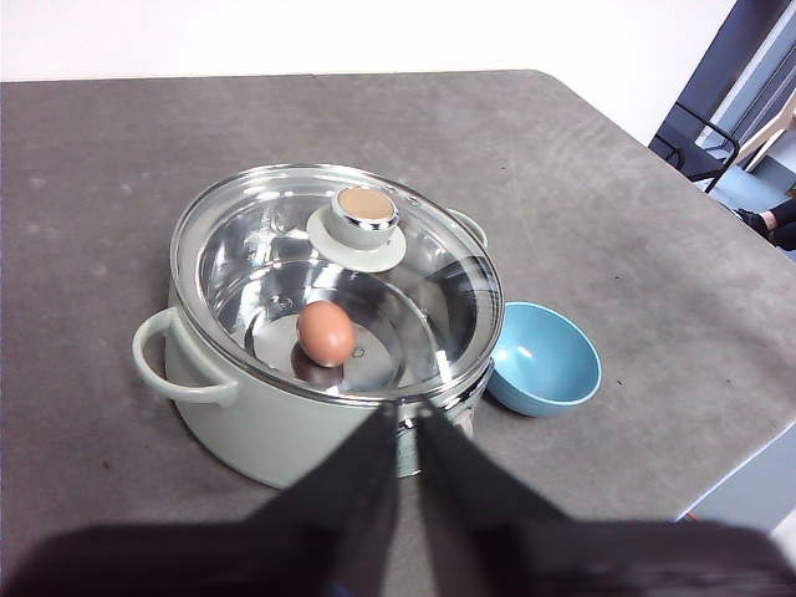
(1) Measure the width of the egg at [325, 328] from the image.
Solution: 43 millimetres
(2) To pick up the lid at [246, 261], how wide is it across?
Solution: 234 millimetres
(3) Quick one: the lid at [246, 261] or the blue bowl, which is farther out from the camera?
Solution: the blue bowl
